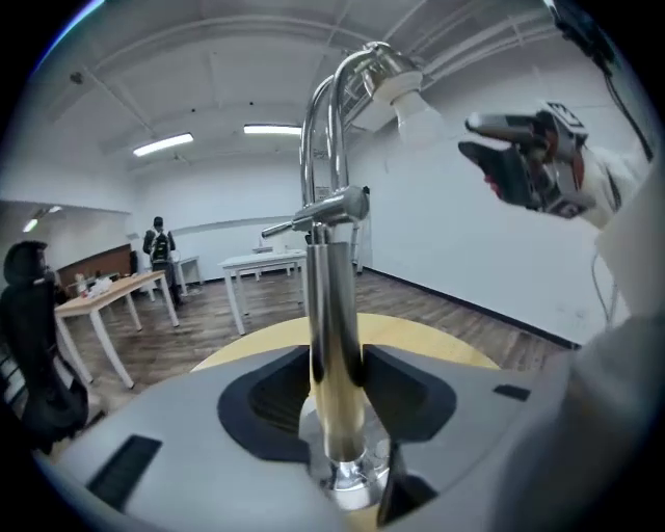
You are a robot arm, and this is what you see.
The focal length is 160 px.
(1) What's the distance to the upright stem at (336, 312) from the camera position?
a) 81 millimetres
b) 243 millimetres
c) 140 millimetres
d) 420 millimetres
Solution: a)
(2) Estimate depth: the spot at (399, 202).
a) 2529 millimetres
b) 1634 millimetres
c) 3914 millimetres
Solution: a)
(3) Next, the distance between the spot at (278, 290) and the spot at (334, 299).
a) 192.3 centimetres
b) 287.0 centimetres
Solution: b)
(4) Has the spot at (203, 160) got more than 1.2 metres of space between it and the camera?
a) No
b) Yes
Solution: b)
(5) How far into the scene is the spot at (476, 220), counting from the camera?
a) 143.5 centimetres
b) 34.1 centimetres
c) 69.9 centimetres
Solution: a)
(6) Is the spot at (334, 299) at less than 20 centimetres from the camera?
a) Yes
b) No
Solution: a)
